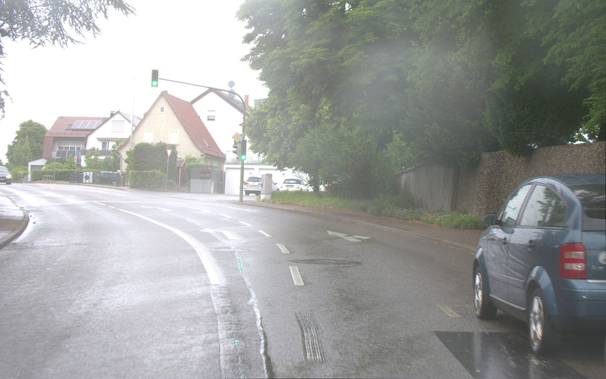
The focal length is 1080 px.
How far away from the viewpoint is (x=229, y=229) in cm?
2849

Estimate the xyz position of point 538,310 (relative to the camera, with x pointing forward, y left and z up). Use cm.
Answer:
(935, -205, -108)

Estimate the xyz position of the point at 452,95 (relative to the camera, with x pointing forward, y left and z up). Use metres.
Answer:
(33.13, -4.63, 2.73)

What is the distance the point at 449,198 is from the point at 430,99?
20.2 feet

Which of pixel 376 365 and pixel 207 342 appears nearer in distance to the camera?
pixel 376 365

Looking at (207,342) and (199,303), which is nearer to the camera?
(207,342)

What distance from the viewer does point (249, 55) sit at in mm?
42129

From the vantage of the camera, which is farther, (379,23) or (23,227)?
(379,23)

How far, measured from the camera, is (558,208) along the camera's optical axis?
880 centimetres

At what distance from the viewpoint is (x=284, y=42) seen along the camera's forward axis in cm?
4113

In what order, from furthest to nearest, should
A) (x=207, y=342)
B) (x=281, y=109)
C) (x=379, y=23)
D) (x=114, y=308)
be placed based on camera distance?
(x=281, y=109), (x=379, y=23), (x=114, y=308), (x=207, y=342)

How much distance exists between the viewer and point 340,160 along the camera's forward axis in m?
51.8

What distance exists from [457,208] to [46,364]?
29.4 m

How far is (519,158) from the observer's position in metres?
29.5

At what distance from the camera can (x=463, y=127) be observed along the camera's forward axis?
116 ft

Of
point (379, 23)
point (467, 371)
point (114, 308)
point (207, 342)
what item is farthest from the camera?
point (379, 23)

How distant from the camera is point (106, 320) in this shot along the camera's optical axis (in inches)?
443

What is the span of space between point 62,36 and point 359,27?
11.7 meters

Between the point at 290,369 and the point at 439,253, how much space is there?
13.0 metres

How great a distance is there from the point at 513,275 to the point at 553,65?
15942mm

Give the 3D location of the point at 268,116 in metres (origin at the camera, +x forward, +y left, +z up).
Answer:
(62.75, 1.87, 3.97)

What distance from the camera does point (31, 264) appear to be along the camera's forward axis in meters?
17.4

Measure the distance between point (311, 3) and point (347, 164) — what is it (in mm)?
14461
